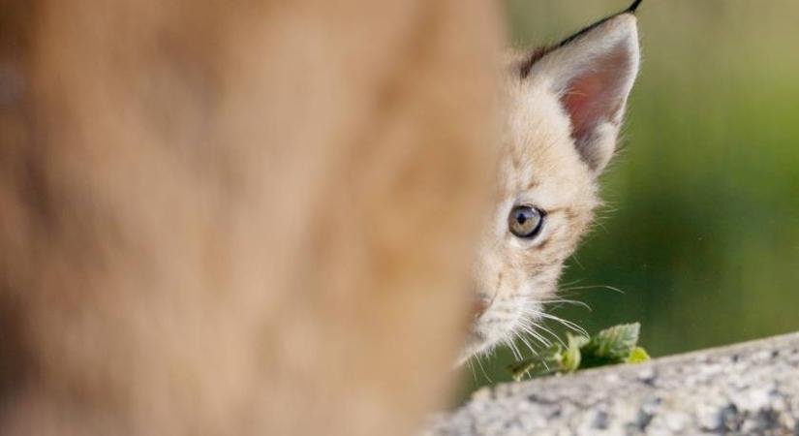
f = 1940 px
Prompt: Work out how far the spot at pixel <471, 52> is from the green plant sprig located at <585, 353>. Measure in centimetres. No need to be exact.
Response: My estimate is 29 cm.

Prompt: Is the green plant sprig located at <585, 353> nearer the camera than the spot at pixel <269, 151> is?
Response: no

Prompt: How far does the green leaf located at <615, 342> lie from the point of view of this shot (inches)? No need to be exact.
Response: Its depth is about 30 in.

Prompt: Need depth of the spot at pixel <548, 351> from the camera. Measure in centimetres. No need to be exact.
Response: That's 75 cm.

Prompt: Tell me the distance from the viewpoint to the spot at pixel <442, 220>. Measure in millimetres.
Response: 482 mm, roughly.

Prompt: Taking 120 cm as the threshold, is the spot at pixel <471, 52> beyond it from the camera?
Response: no

